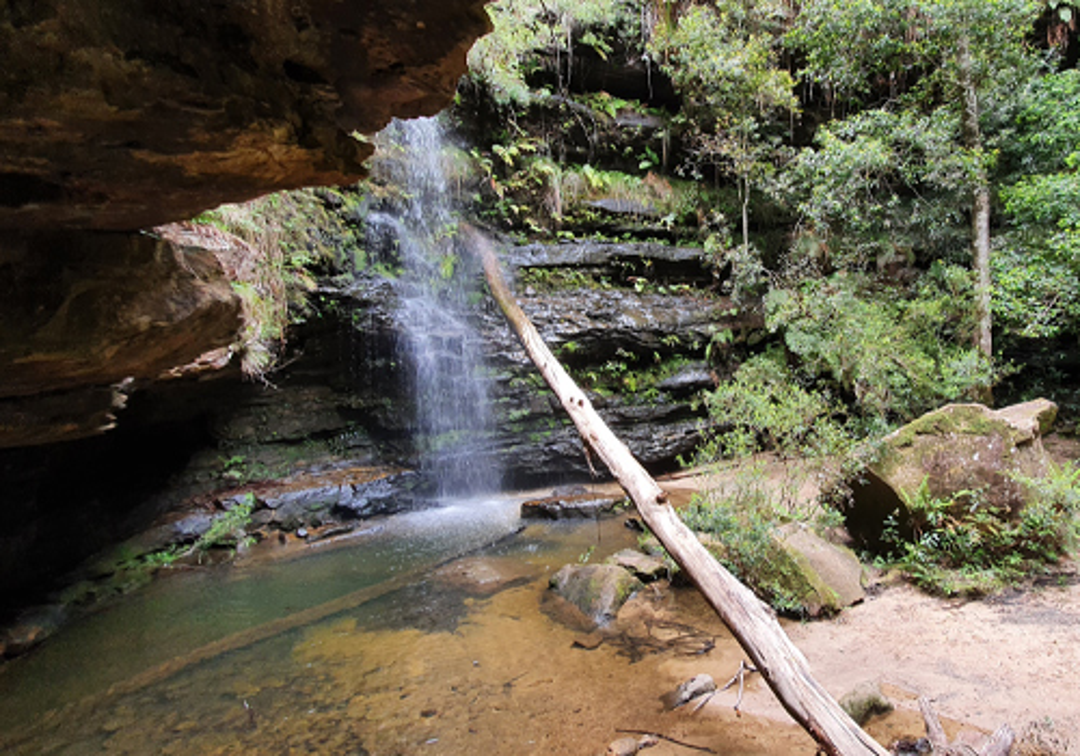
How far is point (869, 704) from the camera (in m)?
3.299
